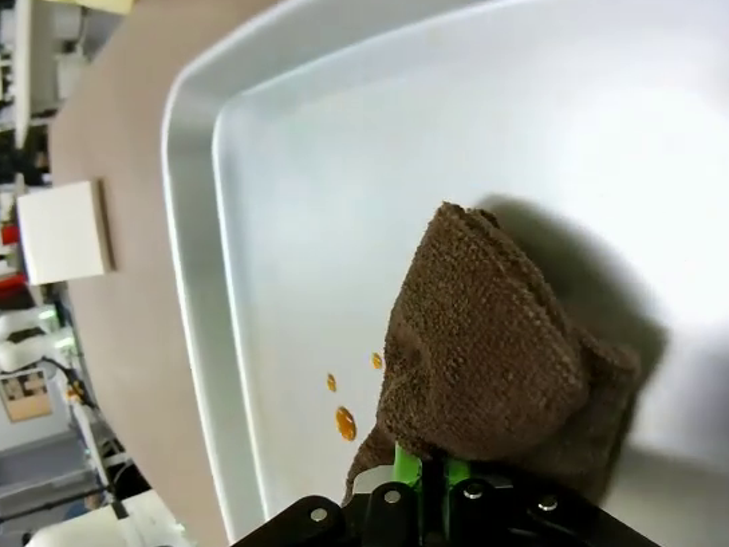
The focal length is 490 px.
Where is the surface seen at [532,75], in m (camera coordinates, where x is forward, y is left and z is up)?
(0.117, -0.045, 0.052)

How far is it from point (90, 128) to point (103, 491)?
7.077ft

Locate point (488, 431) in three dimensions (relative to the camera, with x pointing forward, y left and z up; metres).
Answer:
(0.104, -0.028, -0.035)

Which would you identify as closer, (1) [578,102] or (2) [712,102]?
(2) [712,102]

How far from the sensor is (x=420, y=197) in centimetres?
15.6

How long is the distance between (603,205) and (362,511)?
92 millimetres

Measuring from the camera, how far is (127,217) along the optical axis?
412mm

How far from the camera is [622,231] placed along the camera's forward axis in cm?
10.8

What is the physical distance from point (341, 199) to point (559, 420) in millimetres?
116

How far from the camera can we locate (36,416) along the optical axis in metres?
2.542

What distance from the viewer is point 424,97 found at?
0.146 metres

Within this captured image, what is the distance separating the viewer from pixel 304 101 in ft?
0.620

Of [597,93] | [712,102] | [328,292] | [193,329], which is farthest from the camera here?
[193,329]

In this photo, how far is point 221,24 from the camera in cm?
22.8

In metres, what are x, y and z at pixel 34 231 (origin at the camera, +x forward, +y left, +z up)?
(0.468, 0.374, 0.053)

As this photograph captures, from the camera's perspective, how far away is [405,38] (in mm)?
145

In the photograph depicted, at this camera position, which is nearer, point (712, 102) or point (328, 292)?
point (712, 102)

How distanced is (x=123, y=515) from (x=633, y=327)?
35.98 inches

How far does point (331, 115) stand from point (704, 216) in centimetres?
13.3

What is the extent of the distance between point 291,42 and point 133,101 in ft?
0.810

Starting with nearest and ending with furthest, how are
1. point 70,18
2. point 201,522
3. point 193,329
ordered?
point 193,329 < point 201,522 < point 70,18

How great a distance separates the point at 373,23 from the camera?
148mm

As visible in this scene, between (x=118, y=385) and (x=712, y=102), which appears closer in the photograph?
(x=712, y=102)
